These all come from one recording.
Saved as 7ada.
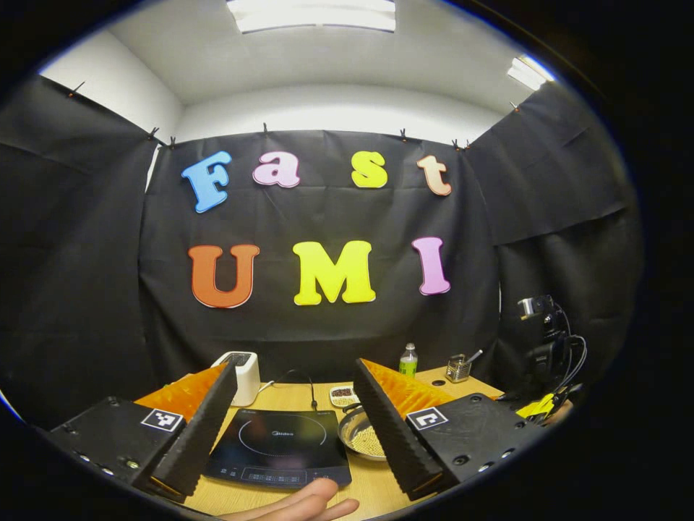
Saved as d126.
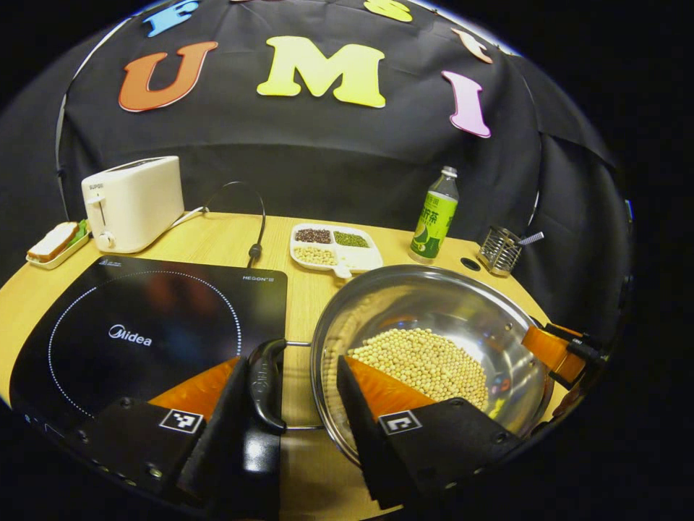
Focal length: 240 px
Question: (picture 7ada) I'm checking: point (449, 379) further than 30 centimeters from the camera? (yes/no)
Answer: yes

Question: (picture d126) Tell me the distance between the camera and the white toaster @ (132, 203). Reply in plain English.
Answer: Looks like 21.5 centimeters.

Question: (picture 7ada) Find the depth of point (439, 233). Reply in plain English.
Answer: About 102.3 centimeters.

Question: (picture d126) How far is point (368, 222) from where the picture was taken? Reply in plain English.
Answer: It's roughly 65.1 centimeters from the lens.

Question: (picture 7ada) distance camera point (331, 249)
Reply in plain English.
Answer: Around 96.4 centimeters.

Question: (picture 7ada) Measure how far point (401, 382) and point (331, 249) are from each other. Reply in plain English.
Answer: That's roughly 86.6 centimeters.

